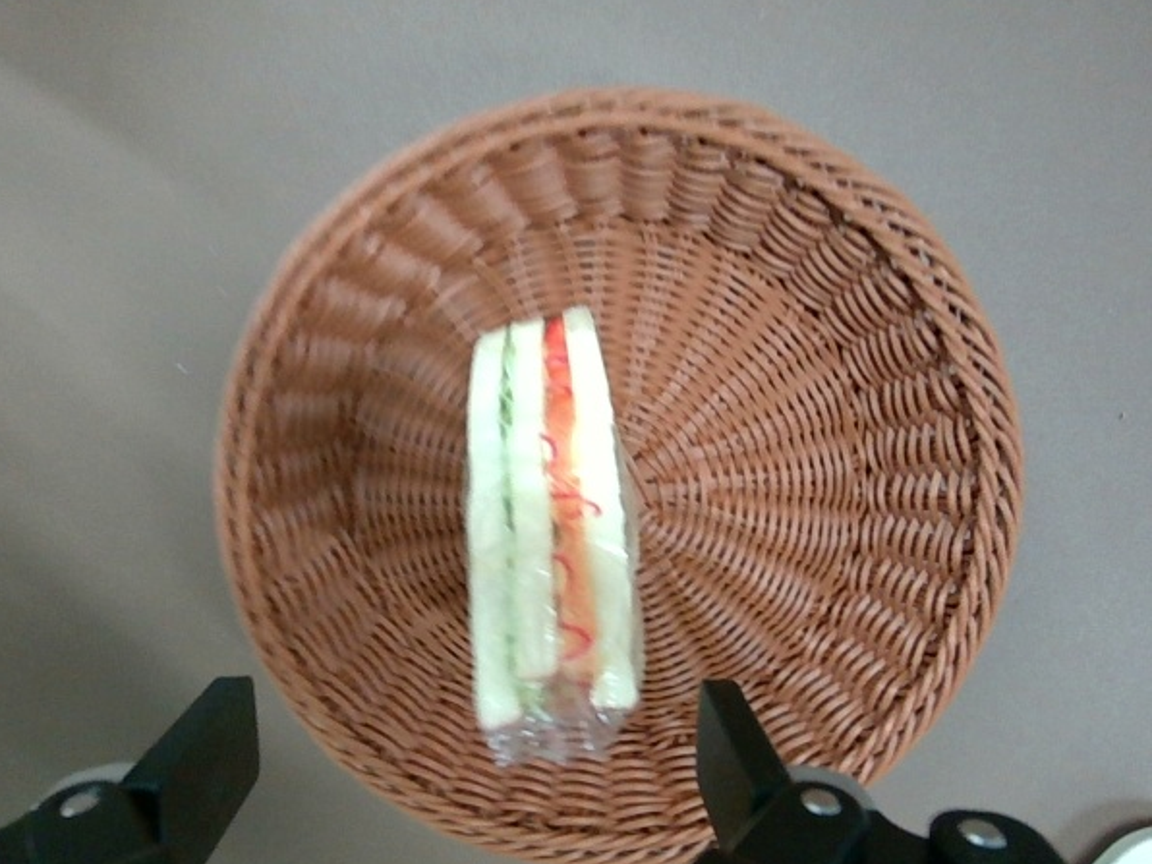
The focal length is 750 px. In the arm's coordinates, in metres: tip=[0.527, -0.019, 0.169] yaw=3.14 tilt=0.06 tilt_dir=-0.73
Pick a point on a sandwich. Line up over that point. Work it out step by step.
Sandwich: at (553, 538)
Where the gripper would land: (503, 606)
Offset right in the picture ≈ 0.014 m
Offset up in the picture ≈ 0.018 m
Picture right, in the arm's axes = (cos(yaw), sin(yaw)) = (cos(3.14), sin(3.14)) = (-1.000, 0.002)
Picture up, in the arm's axes = (-sin(yaw), cos(yaw)) = (-0.002, -1.000)
Move = offset right × picture right + offset up × picture up = 0.014 × (-1.000, 0.002) + 0.018 × (-0.002, -1.000) = (-0.014, -0.018) m
Target = tip + move = (0.527, -0.019) + (-0.014, -0.018) = (0.513, -0.037) m
Distance to move = √((-0.014)² + (-0.018)²) = 0.023 m
Lined up already (within 0.02 m)? 0.023 ≥ 0.02, so no
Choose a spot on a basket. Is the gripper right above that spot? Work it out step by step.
Basket: at (785, 462)
Where the gripper would land: (503, 606)
Offset right in the picture ≈ 0.108 m
Offset up in the picture ≈ 0.027 m
Picture right, in the arm's axes = (cos(yaw), sin(yaw)) = (cos(3.14), sin(3.14)) = (-1.000, 0.002)
Picture up, in the arm's axes = (-sin(yaw), cos(yaw)) = (-0.002, -1.000)
Move = offset right × picture right + offset up × picture up = 0.108 × (-1.000, 0.002) + 0.027 × (-0.002, -1.000) = (-0.108, -0.027) m
Target = tip + move = (0.527, -0.019) + (-0.108, -0.027) = (0.419, -0.046) m
Distance to move = √((-0.108)² + (-0.027)²) = 0.111 m
Lined up (within 0.02 m)? 0.111 ≥ 0.02, so no
